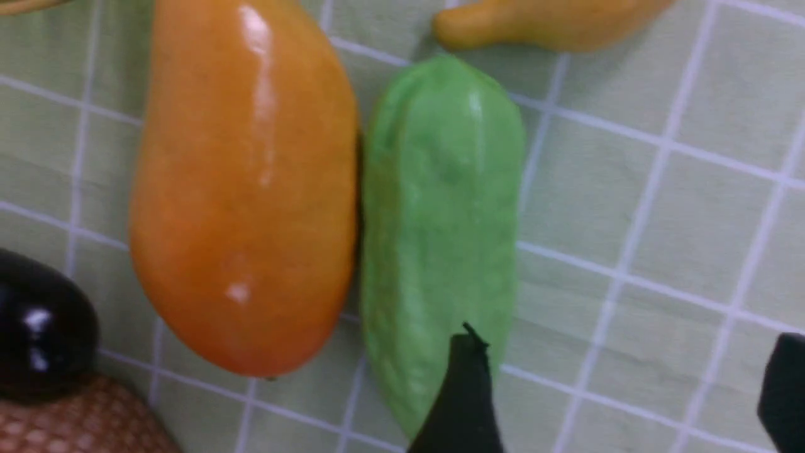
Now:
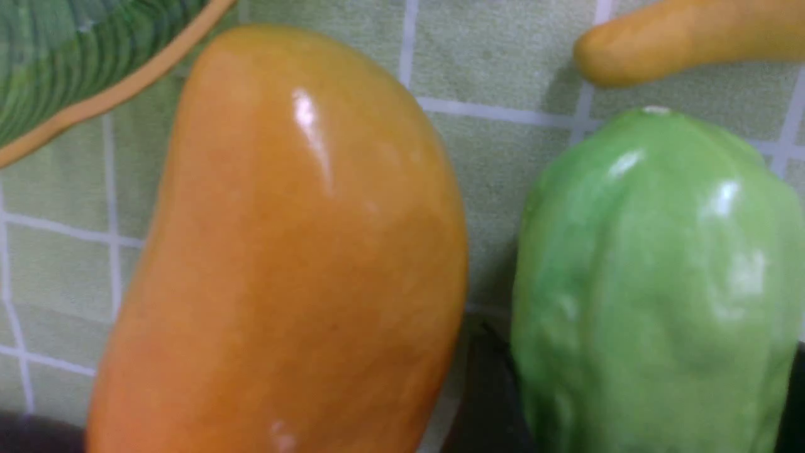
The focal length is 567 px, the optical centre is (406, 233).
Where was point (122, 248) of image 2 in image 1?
[91, 114]
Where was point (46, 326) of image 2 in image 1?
[5, 171]
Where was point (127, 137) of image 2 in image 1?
[113, 28]
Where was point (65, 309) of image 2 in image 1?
[26, 158]
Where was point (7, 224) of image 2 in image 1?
out of view
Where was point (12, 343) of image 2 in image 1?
out of view
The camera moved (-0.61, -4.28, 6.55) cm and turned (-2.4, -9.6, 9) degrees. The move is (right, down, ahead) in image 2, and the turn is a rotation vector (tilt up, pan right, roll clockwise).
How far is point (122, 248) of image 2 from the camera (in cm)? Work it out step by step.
Same point in image 1: (91, 114)
Lens distortion: small
With the camera's turn undone = (91, 114) rotated by (2.4, 9.6, -9) degrees = (189, 139)
Parallax in y = 139 − 248 = -109 px
Pixels from centre = 139 − 233 = -94 px
Depth = (focal length × move down − pixels from centre × move ahead) ÷ parallax = (567 × (-4.28) − (-94) × 6.55) ÷ (-109) = (-2426.76 − (-615.7)) ÷ (-109) = -1811.06 ÷ (-109) = 16.6 cm
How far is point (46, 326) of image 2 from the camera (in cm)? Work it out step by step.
Same point in image 1: (5, 171)
Lens distortion: small
With the camera's turn undone = (5, 171) rotated by (2.4, 9.6, -9) degrees = (126, 205)
Parallax in y = 205 − 326 = -121 px
Pixels from centre = 205 − 233 = -28 px
Depth = (focal length × move down − pixels from centre × move ahead) ÷ parallax = (567 × (-4.28) − (-28) × 6.55) ÷ (-121) = (-2426.76 − (-183.4)) ÷ (-121) = -2243.36 ÷ (-121) = 18.5 cm
